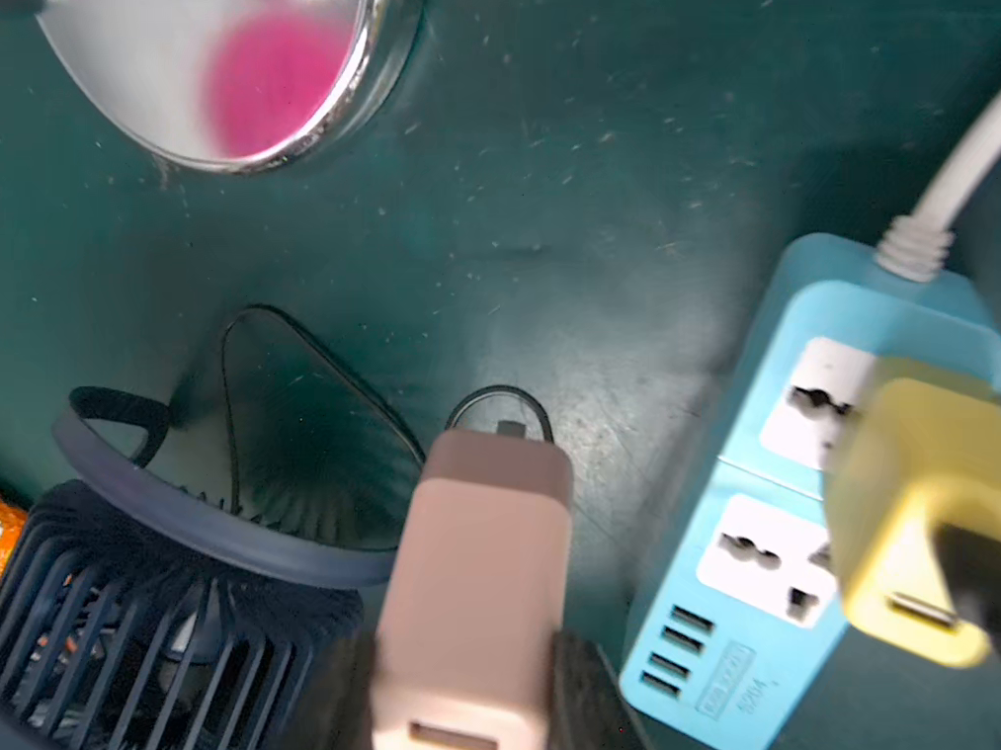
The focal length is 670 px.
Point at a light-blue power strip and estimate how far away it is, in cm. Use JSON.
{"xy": [737, 622], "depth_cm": 20.0}
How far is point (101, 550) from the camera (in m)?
0.213
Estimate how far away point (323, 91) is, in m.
0.197
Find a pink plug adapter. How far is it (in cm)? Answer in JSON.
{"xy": [473, 597], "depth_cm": 9.5}
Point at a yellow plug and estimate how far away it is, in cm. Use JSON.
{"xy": [935, 460], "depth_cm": 12.5}
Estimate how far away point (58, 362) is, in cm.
33.1
